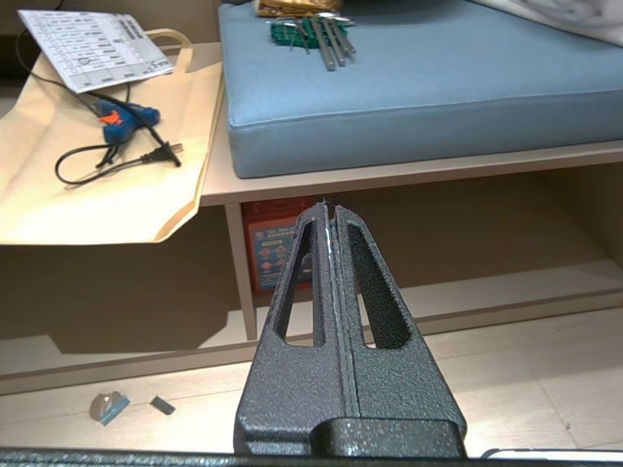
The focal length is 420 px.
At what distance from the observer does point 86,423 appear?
28.59 inches

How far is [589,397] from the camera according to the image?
2.619 feet

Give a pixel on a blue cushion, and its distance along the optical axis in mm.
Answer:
(427,84), 537 mm

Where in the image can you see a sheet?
[92,48]

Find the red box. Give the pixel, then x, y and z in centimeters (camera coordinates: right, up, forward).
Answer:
(270, 246), at (-7.3, -2.4, 75.6)

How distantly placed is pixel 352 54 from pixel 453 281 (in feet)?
1.66

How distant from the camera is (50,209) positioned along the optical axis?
49.0 centimetres

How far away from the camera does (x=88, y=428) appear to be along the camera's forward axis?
2.361 ft

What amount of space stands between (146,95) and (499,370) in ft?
2.70

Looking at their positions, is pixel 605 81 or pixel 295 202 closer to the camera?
pixel 605 81

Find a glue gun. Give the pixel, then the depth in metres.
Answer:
[125, 120], 0.582 metres

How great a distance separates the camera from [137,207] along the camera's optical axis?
494 mm

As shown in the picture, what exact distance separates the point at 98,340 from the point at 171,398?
0.17m

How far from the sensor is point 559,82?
557 millimetres

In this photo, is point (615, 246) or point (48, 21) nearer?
point (48, 21)

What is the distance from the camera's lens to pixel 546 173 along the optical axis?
1.09 metres

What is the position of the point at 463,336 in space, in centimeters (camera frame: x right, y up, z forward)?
(31.3, -21.3, 87.7)

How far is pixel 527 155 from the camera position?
59.0 centimetres

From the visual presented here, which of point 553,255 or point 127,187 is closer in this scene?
point 127,187

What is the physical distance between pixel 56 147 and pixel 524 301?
2.835ft

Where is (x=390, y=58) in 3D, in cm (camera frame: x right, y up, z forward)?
(10.8, 24.0, 58.1)

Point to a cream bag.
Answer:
[85, 168]
